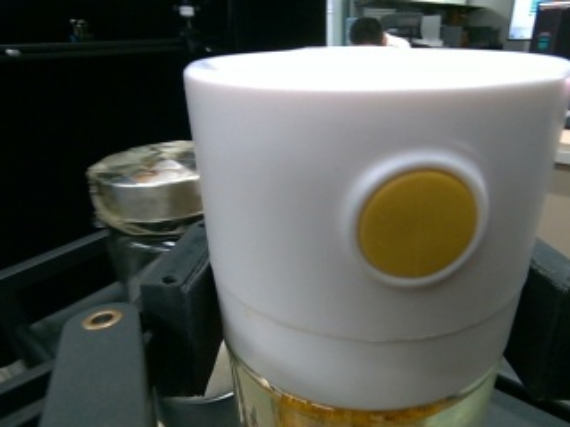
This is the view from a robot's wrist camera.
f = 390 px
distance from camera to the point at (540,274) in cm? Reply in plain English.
Seen from the camera, the point at (540,274) lies at a depth of 7cm.

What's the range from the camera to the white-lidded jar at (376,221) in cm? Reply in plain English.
From the viewpoint of this photo, the white-lidded jar at (376,221) is 5cm away.

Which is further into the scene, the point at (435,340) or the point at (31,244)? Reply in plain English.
Of the point at (435,340) and the point at (31,244), the more distant from the viewpoint is the point at (31,244).

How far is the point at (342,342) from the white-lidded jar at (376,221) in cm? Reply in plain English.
The distance separating the point at (342,342) and the white-lidded jar at (376,221) is roughly 2cm.

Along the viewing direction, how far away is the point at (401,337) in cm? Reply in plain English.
The point at (401,337) has a depth from the camera of 6cm.

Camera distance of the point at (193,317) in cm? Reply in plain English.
The point at (193,317) appears at a camera distance of 8cm.

